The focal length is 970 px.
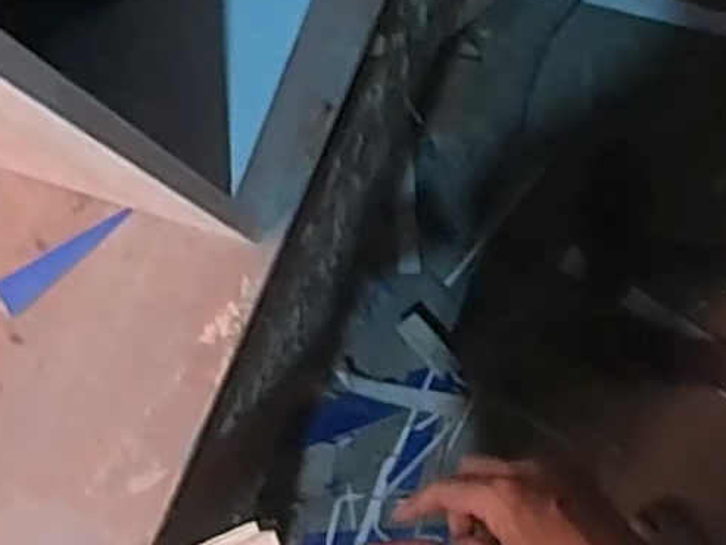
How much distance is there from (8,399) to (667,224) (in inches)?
40.80

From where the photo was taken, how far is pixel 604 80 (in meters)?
1.53

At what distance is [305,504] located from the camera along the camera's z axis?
5.054 feet

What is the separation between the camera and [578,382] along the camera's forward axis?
58.17 inches

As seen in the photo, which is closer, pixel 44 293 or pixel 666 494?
pixel 44 293

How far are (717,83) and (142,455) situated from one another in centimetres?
112.5

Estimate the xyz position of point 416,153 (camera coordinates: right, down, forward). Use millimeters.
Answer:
(89, -187, 1560)

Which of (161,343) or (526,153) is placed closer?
(161,343)

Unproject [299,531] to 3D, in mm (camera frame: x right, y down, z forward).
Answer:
(-88, 393, 1525)

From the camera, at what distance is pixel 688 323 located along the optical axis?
1.46 m

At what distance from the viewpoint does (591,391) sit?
147.0 centimetres

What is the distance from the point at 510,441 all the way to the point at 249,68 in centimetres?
90.6

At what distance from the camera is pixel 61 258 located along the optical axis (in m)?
0.81

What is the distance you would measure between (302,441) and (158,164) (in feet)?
3.20

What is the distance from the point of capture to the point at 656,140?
4.965 feet

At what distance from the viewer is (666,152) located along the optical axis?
151.0 cm

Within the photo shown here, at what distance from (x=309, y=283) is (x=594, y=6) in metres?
0.85

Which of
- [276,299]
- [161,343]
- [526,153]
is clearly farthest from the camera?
[526,153]

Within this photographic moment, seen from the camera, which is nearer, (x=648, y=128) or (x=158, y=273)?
(x=158, y=273)

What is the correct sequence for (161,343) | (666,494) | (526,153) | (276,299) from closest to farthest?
(161,343), (276,299), (666,494), (526,153)

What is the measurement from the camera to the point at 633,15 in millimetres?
1522

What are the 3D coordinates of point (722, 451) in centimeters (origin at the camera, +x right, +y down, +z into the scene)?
(54.2, 27.3, 139.4)

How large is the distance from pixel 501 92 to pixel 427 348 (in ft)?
1.40
